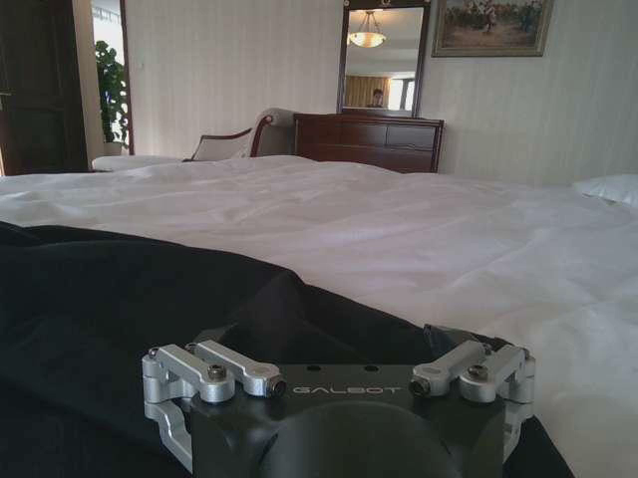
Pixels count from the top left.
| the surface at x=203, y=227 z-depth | 0.5 m. |
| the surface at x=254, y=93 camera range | 3.7 m. |
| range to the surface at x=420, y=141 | 2.8 m. |
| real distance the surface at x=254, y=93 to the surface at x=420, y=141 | 1.7 m. |
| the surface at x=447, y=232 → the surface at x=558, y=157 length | 3.0 m. |
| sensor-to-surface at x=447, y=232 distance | 0.5 m. |
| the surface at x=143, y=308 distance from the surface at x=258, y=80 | 3.8 m. |
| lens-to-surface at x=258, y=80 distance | 3.6 m. |
